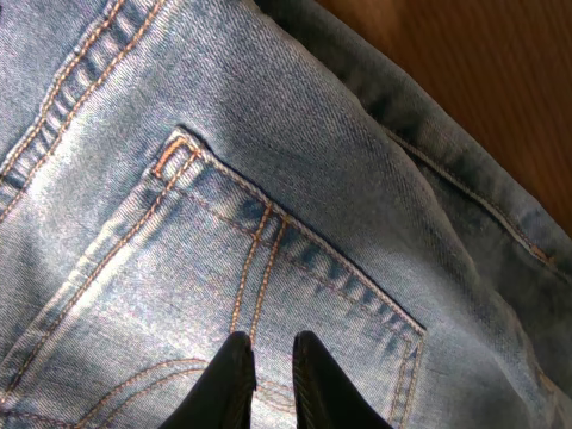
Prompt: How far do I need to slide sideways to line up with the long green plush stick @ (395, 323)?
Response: I can't find the long green plush stick in this picture.

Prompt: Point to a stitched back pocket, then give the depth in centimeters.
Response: (246, 262), 11.5 centimetres

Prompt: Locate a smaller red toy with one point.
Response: I don't see a smaller red toy.

